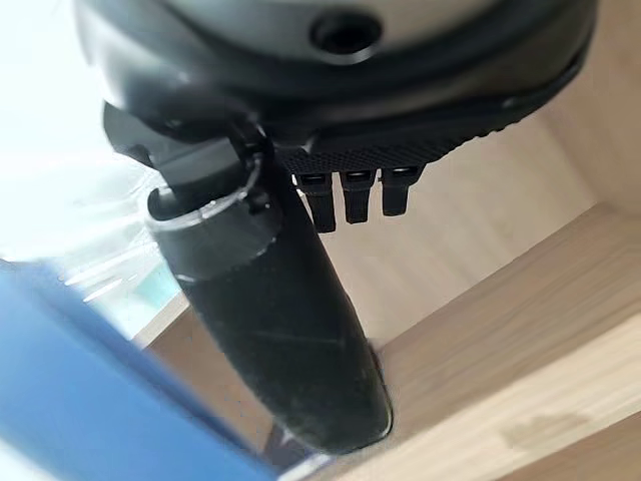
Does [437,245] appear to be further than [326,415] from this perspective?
Yes

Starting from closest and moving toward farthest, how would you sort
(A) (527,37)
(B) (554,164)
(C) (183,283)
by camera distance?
(A) (527,37)
(C) (183,283)
(B) (554,164)

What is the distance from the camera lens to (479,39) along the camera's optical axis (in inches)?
1.67

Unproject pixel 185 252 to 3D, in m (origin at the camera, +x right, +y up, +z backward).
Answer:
(-0.026, 0.000, -0.060)

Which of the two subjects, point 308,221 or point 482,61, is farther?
point 308,221

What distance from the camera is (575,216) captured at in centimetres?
48.1

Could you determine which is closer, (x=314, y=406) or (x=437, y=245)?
(x=314, y=406)

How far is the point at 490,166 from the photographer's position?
48.6 centimetres

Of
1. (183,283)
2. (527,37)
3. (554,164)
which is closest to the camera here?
(527,37)

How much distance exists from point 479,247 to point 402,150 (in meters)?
0.531

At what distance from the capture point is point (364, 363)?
0.081 metres

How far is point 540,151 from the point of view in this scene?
44.9 centimetres

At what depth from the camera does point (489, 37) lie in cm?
4.2

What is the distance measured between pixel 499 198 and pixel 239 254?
543 millimetres

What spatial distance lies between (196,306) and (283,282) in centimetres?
2.0

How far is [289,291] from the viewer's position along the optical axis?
66mm

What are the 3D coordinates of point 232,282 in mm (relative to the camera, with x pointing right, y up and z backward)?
(-18, -7, -62)

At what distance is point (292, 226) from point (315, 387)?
0.136 feet

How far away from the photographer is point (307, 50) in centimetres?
4.2

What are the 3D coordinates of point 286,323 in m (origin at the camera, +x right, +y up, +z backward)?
(-0.007, -0.016, -0.068)

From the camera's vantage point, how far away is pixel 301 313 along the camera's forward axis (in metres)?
0.068

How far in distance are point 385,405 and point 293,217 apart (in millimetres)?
66

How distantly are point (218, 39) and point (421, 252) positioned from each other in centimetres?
54.9
